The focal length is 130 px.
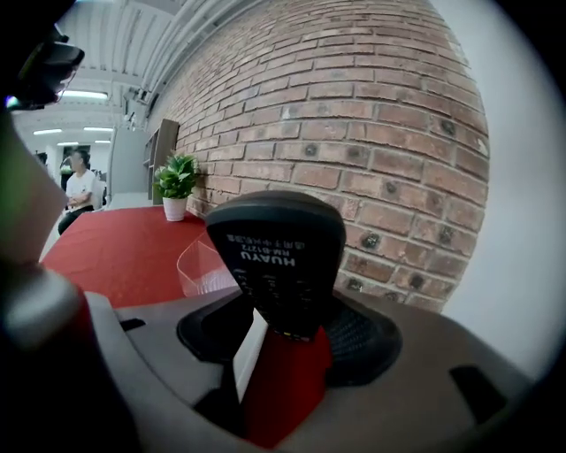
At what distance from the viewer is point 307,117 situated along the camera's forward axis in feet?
0.950

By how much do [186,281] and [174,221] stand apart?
461 millimetres

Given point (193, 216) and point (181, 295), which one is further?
point (193, 216)

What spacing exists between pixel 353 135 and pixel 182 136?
1.013 metres

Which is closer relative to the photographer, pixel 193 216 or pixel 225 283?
pixel 225 283

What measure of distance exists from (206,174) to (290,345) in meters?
0.663

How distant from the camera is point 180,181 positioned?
432mm

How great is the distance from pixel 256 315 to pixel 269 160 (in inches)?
14.68

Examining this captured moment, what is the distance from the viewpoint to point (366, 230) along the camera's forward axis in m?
0.268

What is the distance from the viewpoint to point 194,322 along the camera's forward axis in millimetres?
42

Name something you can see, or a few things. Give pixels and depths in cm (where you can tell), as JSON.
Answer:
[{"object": "clear plastic holder", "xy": [203, 265]}, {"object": "remote control", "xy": [279, 253], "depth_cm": 5.1}]

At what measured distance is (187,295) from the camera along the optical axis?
0.559 ft

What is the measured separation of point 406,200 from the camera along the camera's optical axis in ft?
0.718

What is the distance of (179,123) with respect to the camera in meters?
0.686

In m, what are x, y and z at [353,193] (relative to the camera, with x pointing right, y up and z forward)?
(0.144, 0.065, 0.272)

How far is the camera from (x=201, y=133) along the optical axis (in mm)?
532

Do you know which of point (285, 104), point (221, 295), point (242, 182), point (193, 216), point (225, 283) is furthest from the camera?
point (193, 216)

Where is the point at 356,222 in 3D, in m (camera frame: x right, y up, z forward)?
(0.154, 0.001, 0.277)
